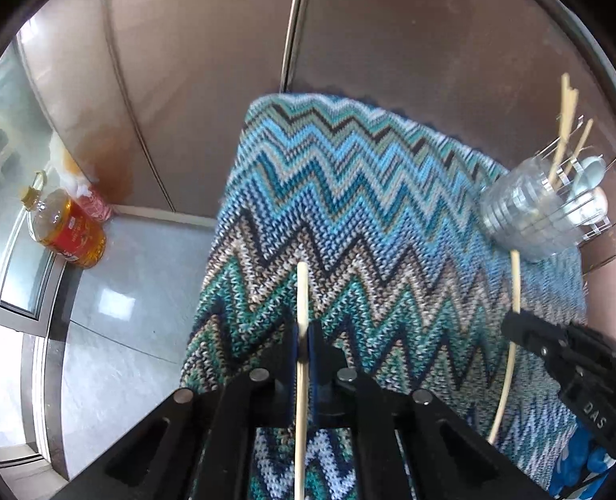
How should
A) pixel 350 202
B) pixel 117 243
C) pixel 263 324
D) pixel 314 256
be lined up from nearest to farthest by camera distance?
pixel 263 324
pixel 314 256
pixel 350 202
pixel 117 243

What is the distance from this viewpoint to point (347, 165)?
206 millimetres

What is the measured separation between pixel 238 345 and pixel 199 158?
0.378 m

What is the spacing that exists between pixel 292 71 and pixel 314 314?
0.890 ft

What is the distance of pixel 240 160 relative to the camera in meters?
0.187

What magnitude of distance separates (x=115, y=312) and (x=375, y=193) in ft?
2.369

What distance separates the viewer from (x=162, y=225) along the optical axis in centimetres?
64.7

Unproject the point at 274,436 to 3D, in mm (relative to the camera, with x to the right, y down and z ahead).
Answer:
(-20, 112, 115)

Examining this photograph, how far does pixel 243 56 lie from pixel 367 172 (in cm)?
20.9

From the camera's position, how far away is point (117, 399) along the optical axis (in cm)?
42.7

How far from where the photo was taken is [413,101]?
0.818 feet

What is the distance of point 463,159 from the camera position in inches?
10.13

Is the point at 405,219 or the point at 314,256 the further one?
the point at 405,219

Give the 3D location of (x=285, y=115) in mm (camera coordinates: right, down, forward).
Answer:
(-22, -135, 217)

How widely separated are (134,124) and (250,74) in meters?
0.237

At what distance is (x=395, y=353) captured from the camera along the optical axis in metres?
0.149

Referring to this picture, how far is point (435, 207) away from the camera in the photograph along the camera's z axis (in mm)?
208

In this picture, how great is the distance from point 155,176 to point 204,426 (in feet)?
1.746

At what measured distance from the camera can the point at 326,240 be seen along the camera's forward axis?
0.559 feet

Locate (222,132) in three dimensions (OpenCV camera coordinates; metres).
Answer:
(-0.133, -0.186, 0.335)

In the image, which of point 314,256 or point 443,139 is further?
point 443,139

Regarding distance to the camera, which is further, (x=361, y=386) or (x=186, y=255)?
(x=186, y=255)

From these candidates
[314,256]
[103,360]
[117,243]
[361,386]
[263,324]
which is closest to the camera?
[361,386]
